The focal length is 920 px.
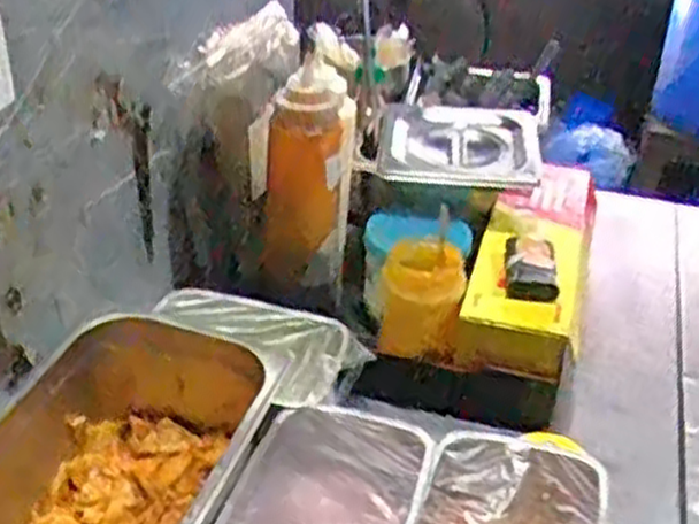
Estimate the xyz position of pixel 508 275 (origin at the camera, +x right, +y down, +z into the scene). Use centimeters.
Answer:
(14.5, 1.2, 84.7)

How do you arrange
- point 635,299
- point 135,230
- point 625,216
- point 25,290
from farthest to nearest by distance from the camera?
point 625,216
point 635,299
point 135,230
point 25,290

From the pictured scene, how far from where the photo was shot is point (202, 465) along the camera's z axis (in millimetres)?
719

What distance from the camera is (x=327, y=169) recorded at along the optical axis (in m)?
0.818

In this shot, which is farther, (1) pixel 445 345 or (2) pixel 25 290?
(1) pixel 445 345

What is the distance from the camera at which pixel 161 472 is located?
28.28 inches

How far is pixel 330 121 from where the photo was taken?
78.2 centimetres

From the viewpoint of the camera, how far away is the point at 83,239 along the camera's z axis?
2.306ft

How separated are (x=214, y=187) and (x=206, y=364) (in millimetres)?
209

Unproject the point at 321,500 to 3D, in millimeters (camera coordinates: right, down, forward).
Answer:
(-21, 175, 676)

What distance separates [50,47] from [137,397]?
0.976 feet

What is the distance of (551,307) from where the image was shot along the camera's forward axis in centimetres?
83.3

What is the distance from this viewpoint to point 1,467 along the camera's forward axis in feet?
2.118

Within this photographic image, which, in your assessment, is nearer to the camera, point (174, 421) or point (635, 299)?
point (174, 421)

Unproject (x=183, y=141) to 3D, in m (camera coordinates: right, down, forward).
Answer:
(-0.150, -0.109, 0.827)

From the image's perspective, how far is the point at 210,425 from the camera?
75.6cm

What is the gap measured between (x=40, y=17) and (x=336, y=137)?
0.290 metres

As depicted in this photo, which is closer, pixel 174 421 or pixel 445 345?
pixel 174 421

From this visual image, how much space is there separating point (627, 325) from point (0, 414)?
67.1 cm

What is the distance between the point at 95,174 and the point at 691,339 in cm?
62.9

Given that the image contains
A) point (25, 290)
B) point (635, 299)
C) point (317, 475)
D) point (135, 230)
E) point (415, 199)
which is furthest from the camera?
point (635, 299)

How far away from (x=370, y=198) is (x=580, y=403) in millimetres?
281

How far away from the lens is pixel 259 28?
0.907 metres
